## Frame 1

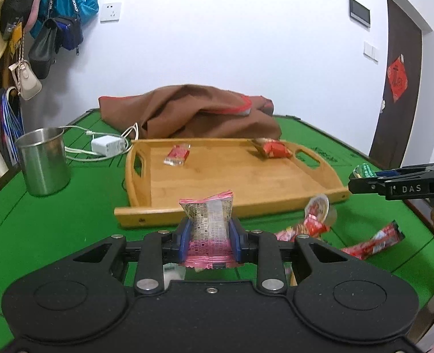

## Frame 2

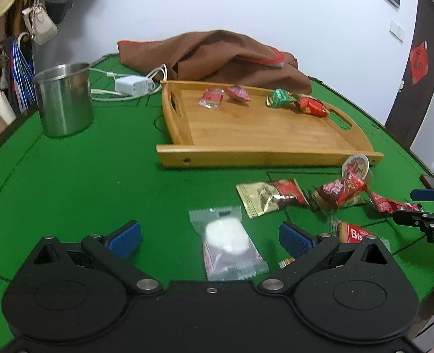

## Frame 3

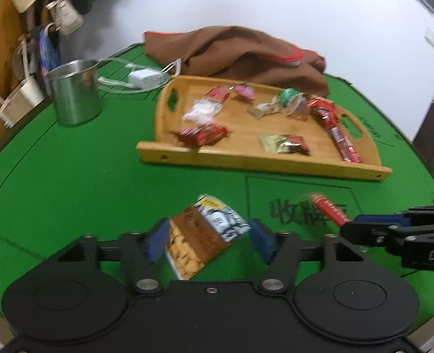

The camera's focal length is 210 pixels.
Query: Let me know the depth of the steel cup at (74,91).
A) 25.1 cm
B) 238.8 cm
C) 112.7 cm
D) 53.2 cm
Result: A
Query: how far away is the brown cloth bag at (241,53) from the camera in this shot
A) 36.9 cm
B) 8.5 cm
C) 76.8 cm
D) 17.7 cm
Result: A
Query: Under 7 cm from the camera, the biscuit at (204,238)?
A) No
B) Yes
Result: A
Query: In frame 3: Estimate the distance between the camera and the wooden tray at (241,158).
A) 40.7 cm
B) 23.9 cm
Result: B
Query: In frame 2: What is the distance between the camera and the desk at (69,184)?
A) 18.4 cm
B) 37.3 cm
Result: A
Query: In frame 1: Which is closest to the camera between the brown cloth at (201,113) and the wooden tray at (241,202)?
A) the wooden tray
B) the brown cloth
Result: A
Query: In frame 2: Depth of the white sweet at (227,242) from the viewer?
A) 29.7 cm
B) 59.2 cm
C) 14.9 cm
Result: C
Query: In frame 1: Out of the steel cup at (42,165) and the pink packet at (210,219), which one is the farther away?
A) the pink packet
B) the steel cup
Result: B
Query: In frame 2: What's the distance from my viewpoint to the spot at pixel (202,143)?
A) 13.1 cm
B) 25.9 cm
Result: B
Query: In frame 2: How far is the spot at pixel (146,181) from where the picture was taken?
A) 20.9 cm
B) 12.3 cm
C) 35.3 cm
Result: A
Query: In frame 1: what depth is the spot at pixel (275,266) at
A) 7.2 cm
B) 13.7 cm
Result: A
